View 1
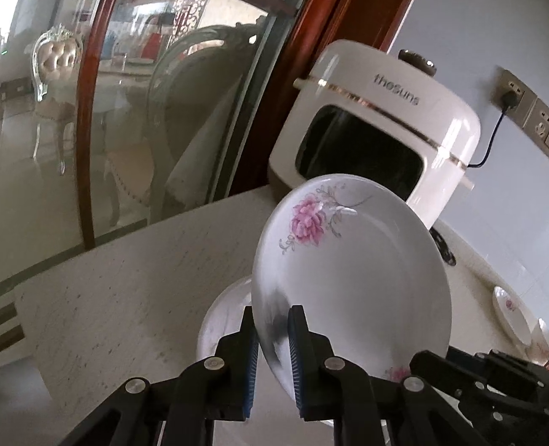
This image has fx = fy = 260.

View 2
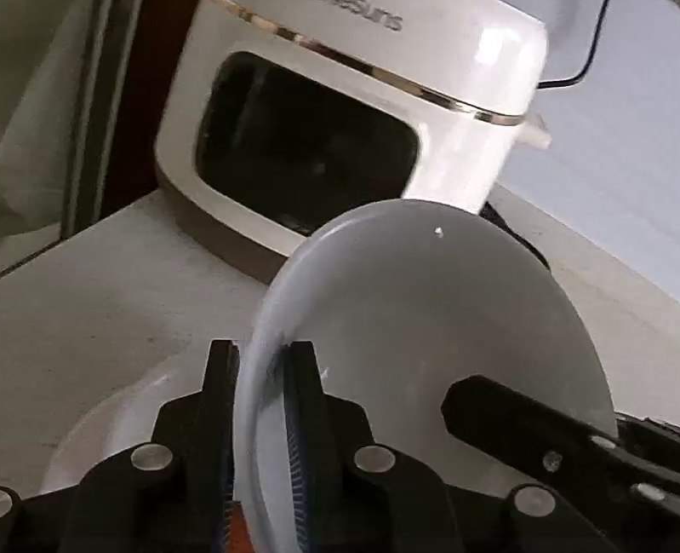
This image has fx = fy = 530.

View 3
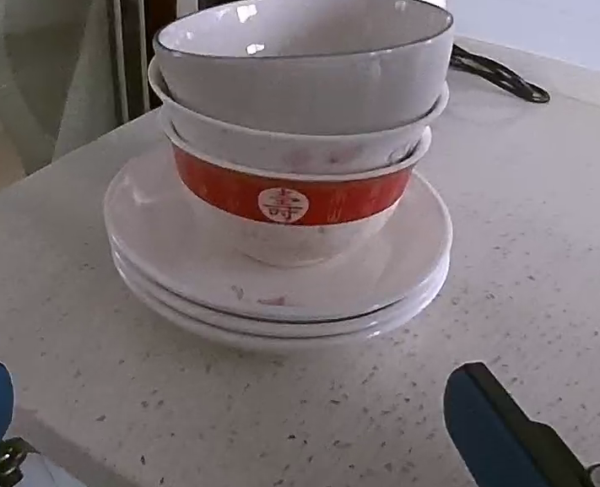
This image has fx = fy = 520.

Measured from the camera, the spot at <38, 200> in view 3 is 29.5 cm away.
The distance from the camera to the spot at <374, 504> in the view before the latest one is 7.6 cm.
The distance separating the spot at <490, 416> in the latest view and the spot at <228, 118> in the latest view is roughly 12.2 cm.
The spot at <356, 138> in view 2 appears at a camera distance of 27.5 cm.
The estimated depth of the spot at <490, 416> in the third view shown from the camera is 9.2 cm.
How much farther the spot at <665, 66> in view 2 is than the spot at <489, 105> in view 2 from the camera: 16.6 cm.
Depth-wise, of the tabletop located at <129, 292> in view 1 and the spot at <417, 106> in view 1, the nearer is the tabletop located at <129, 292> in view 1.
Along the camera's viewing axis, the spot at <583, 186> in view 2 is 53.7 cm out.
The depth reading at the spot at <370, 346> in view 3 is 22.4 cm.
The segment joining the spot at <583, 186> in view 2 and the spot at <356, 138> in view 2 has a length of 37.5 cm.
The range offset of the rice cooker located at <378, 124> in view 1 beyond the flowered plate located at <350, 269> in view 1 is 4.0 cm.
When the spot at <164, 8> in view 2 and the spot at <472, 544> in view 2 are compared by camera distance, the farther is the spot at <164, 8> in view 2.
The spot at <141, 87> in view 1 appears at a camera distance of 28.0 cm.
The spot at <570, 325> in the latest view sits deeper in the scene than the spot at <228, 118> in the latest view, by 7.5 cm.
